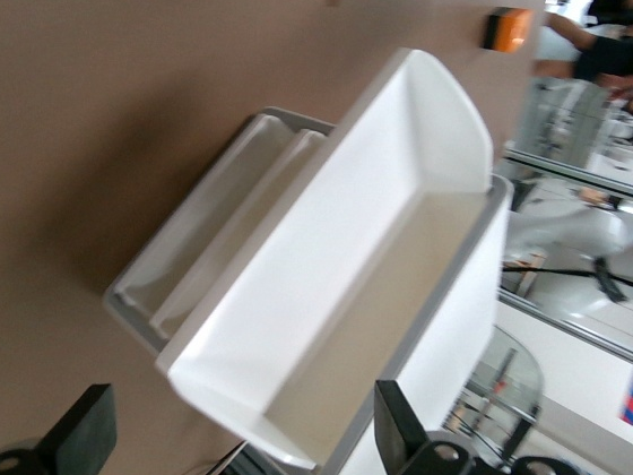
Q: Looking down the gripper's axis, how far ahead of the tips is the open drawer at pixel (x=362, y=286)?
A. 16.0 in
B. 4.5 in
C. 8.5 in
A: C. 8.5 in
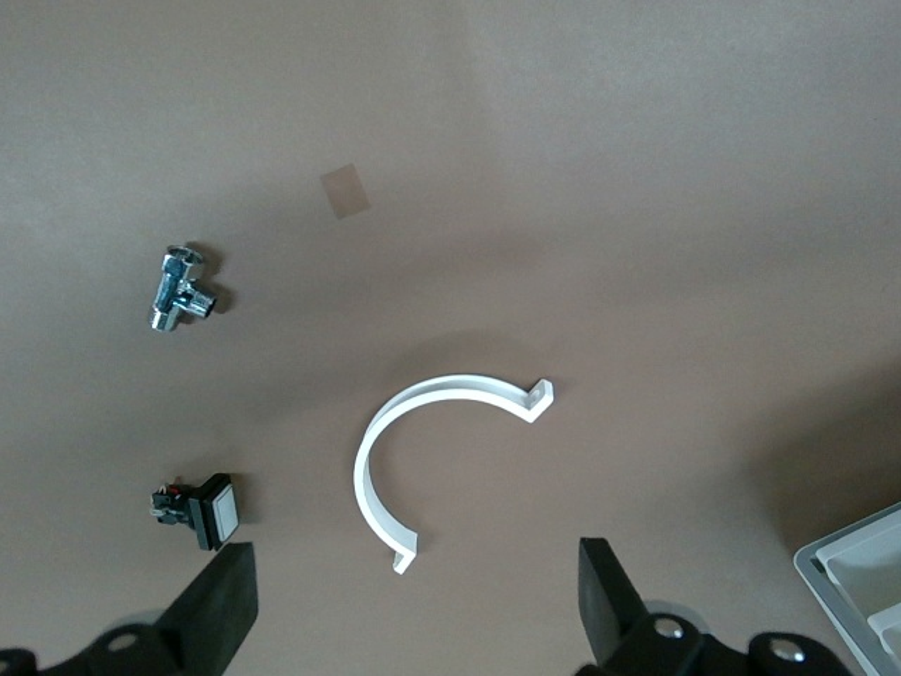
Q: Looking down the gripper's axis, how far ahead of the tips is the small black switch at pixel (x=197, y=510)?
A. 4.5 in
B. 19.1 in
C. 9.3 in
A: C. 9.3 in
